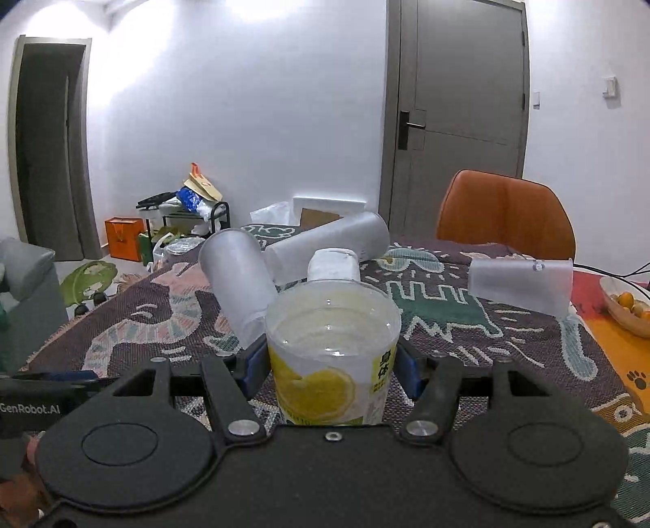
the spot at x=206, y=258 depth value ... 348 millimetres
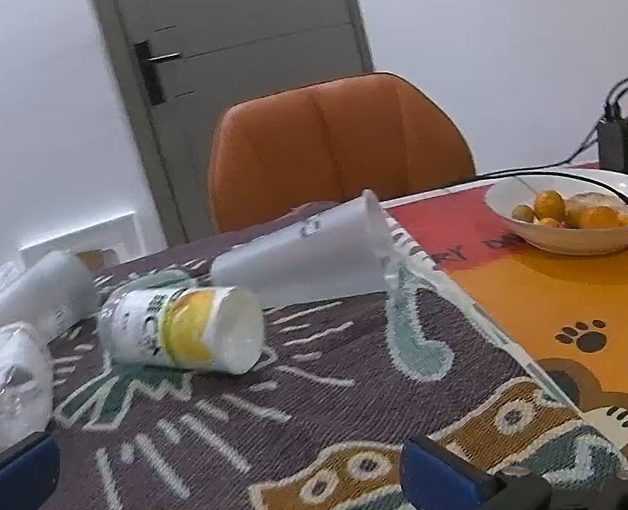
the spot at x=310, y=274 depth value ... 440 millimetres
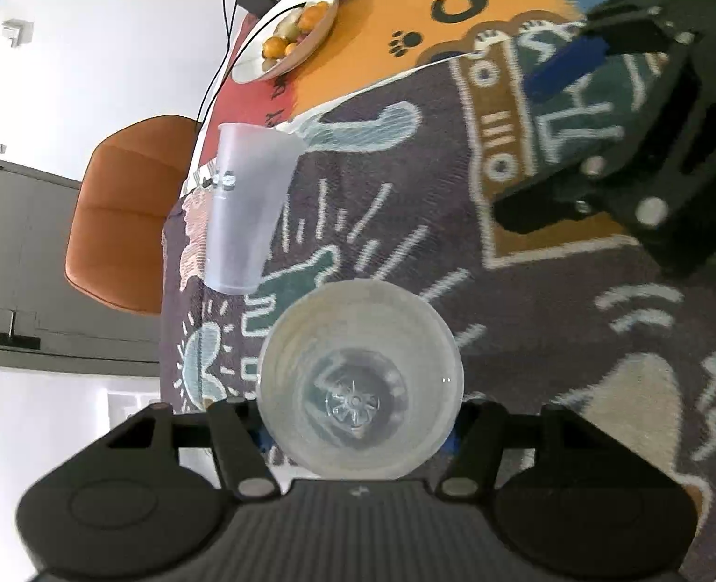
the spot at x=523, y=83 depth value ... 152 millimetres
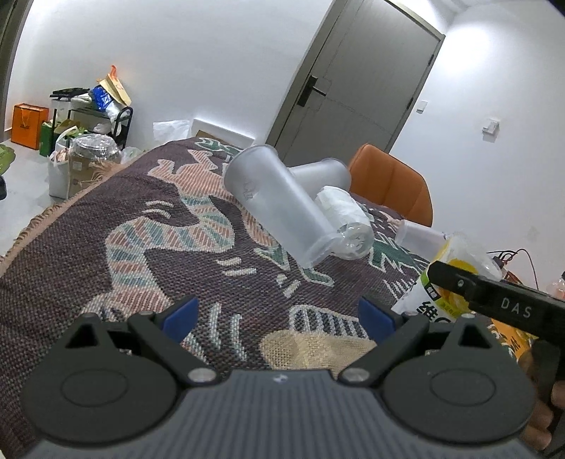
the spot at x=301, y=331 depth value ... 206 millimetres
